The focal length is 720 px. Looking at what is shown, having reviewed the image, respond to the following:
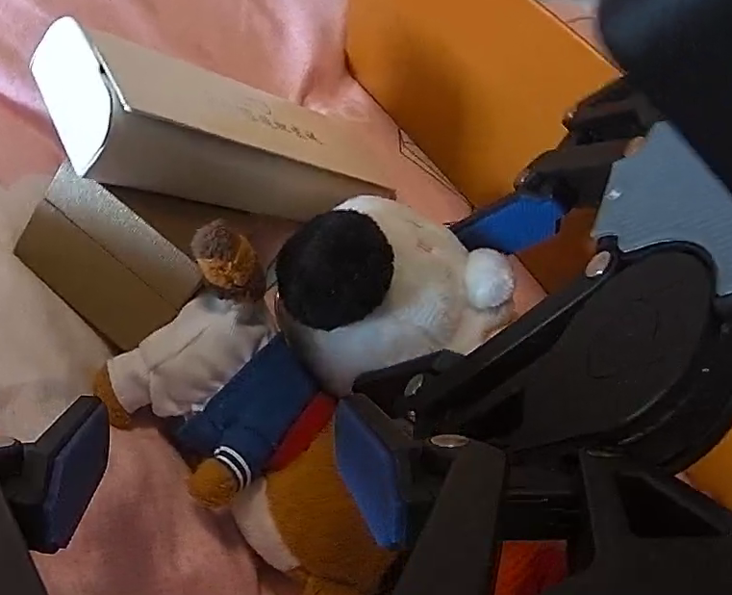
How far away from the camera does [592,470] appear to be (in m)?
0.095

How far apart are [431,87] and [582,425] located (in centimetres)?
22.7

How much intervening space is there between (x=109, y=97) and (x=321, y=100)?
17.5 centimetres

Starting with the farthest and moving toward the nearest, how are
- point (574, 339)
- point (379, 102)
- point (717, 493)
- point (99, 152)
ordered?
point (379, 102) > point (717, 493) > point (99, 152) > point (574, 339)

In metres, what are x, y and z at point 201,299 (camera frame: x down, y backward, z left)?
(0.001, -0.213, 0.049)

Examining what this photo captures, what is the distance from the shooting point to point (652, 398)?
0.368ft

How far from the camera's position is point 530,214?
22.4 cm

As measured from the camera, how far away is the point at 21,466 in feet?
0.323

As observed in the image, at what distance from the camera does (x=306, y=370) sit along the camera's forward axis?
0.225 m

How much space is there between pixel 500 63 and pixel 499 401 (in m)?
0.167

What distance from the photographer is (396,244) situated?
0.742 feet

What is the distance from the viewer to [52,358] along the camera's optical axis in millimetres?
195

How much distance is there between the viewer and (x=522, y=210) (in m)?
0.225

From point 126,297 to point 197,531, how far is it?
76 mm

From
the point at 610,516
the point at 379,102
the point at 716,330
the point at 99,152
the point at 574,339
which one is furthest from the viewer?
the point at 379,102

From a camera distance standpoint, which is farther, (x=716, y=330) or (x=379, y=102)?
(x=379, y=102)

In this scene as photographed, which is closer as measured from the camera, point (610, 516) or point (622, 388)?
point (610, 516)

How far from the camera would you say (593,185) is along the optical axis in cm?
19.7

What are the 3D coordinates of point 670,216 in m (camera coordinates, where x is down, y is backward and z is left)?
(-0.016, -0.141, -0.065)

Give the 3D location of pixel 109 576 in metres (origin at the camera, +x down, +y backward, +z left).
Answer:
(0.076, -0.173, 0.065)

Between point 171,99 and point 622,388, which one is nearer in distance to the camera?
point 622,388

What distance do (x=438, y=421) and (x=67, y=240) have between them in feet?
0.420

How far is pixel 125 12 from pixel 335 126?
0.361 feet
